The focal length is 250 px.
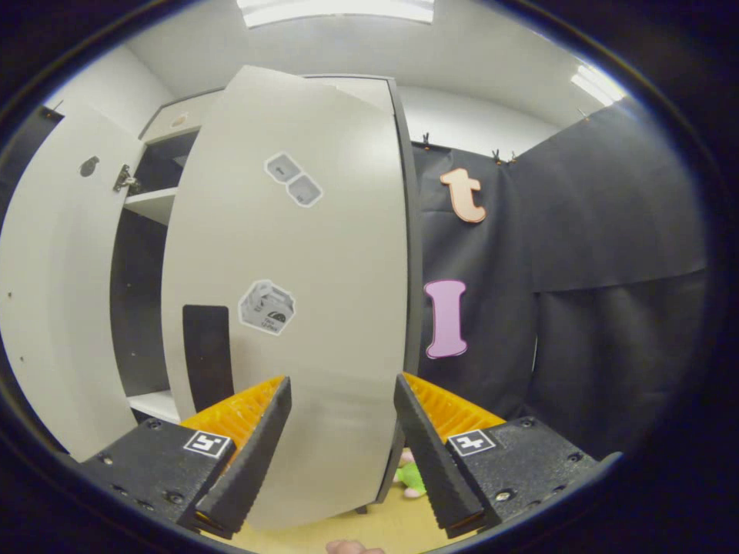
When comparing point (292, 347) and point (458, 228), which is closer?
point (292, 347)

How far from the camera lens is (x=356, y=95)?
288 millimetres

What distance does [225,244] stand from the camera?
0.20 m

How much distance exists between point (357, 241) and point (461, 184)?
2.909 feet

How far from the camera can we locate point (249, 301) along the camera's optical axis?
20.7 centimetres

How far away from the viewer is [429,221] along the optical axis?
0.87 meters

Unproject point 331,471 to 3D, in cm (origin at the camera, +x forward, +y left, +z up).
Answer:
(21.1, 3.5, -26.9)

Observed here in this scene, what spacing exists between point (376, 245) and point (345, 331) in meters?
0.10

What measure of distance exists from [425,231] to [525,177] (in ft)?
2.14

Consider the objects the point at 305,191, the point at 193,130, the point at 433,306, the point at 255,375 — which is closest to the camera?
the point at 255,375

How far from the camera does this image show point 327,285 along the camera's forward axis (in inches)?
9.24

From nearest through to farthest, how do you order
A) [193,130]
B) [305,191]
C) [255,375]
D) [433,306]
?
[255,375], [305,191], [193,130], [433,306]

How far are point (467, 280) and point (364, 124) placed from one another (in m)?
0.71

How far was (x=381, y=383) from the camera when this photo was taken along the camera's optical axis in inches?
9.54

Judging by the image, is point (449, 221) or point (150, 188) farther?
point (449, 221)

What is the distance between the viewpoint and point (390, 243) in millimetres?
262

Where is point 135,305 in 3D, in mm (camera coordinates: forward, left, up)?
(338, 478, -65)

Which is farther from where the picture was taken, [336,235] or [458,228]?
[458,228]

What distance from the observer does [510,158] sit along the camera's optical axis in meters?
1.04

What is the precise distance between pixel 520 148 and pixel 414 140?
0.70 m

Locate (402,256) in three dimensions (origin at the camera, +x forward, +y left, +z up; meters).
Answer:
(0.265, -0.036, 0.025)

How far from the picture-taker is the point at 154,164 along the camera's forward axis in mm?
326

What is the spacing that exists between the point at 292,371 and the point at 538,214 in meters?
1.11
